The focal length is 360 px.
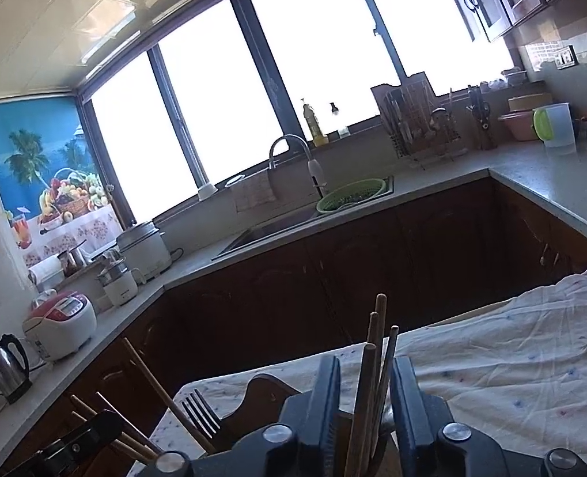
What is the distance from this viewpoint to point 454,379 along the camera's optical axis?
35.5 cm

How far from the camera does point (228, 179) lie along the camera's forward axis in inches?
82.39

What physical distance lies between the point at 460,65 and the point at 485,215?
0.978m

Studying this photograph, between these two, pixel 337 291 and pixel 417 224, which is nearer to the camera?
pixel 417 224

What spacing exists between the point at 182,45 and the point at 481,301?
2.185 meters

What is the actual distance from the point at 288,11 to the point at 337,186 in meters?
1.083

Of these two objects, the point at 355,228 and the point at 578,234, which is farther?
the point at 355,228

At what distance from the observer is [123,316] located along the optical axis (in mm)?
1317

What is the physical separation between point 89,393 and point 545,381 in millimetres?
1264

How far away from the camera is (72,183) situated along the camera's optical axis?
1963 millimetres

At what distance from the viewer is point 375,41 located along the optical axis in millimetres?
1665

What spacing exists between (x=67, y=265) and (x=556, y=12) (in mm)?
2369

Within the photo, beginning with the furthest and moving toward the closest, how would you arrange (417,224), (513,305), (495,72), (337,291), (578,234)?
(495,72)
(337,291)
(417,224)
(578,234)
(513,305)

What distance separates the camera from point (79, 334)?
3.720 ft

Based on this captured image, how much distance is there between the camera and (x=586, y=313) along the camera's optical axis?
323mm

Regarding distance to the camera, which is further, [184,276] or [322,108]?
[322,108]

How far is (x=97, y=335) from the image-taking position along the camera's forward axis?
1224 millimetres

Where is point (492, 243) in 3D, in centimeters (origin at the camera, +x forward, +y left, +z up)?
(110.8, -69.4, -0.8)

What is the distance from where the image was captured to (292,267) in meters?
1.345

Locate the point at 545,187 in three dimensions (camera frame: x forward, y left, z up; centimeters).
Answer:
(65.4, -56.2, 13.2)

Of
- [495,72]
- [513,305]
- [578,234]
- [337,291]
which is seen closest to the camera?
[513,305]

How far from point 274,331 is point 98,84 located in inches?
83.06

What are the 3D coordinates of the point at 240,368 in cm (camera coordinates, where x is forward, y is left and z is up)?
(158.1, 26.4, -60.1)
